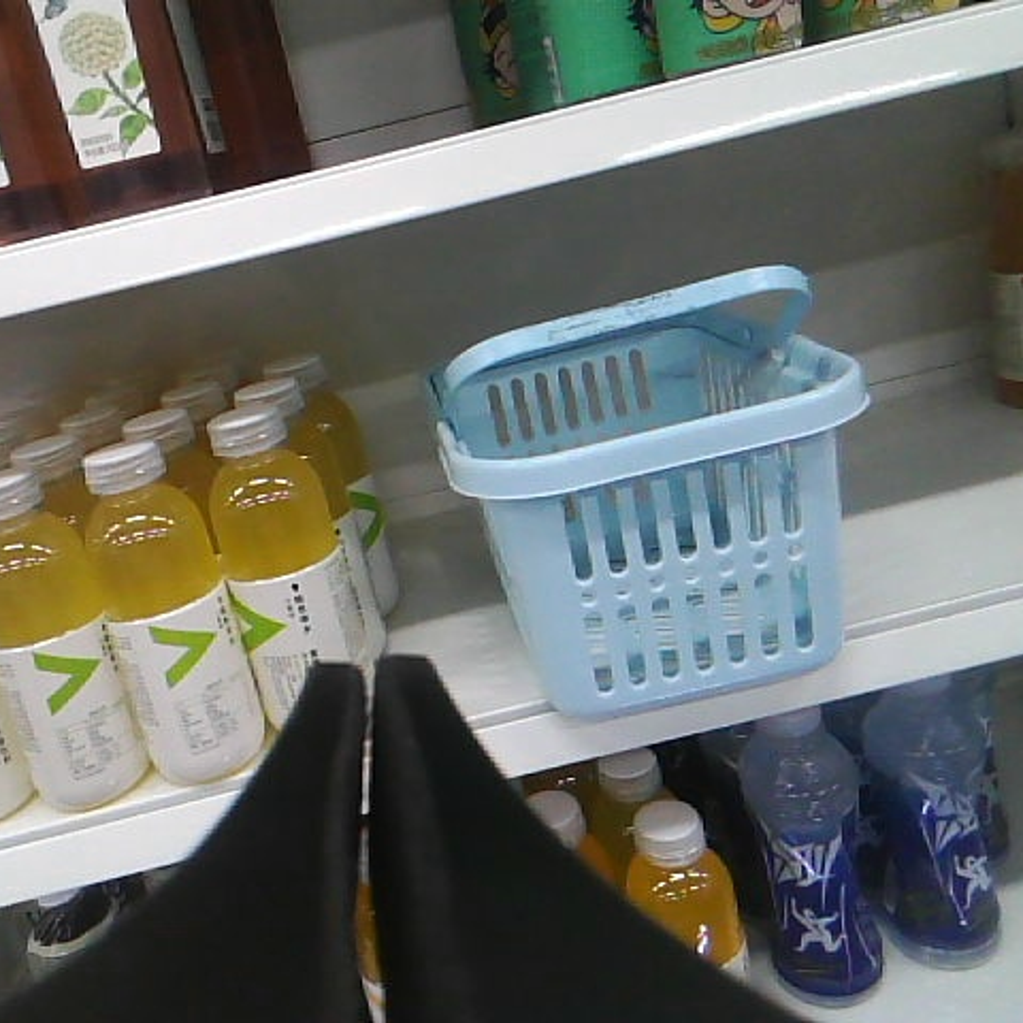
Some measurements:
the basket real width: 7 inches
